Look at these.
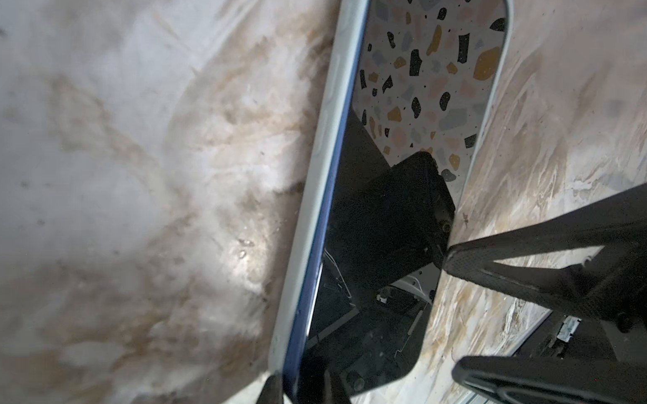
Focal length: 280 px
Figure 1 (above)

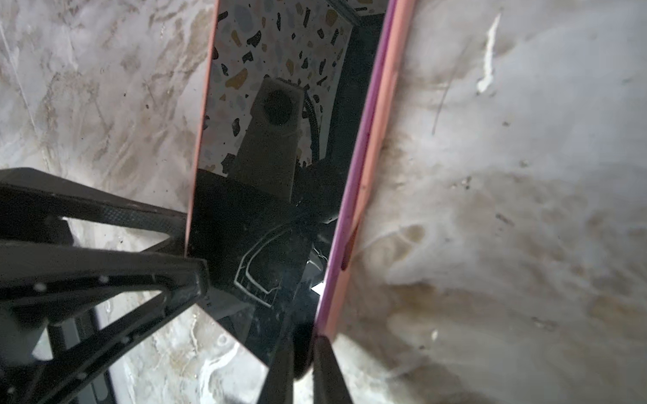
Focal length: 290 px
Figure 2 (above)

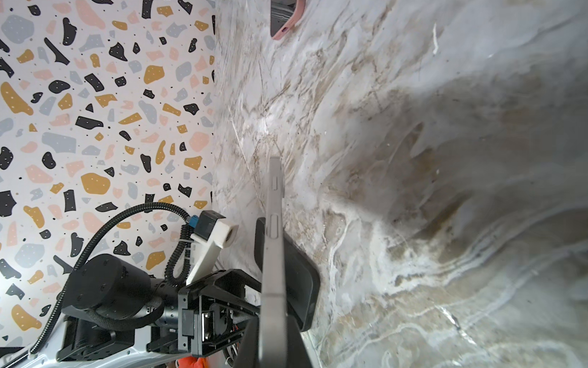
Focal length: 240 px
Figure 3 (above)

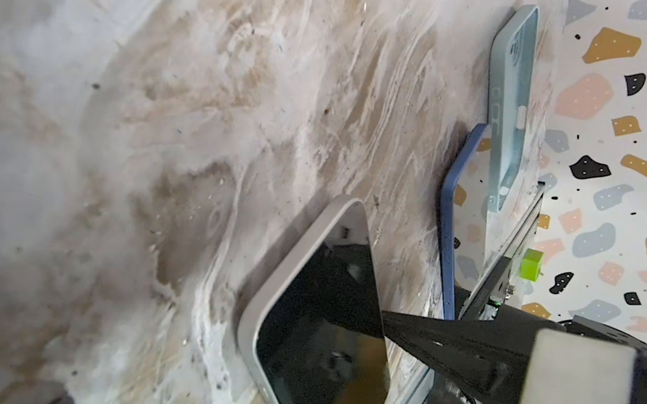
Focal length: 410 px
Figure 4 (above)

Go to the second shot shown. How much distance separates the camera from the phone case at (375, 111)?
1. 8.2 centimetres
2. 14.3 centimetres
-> 1. 8.2 centimetres
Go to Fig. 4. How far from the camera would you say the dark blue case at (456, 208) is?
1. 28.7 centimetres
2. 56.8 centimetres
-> 1. 28.7 centimetres
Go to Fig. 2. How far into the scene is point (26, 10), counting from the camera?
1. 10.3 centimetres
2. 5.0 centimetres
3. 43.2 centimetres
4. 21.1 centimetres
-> 4. 21.1 centimetres
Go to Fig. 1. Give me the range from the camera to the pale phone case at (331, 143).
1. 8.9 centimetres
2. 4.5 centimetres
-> 1. 8.9 centimetres
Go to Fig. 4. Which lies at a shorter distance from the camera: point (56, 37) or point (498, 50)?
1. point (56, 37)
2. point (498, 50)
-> 1. point (56, 37)
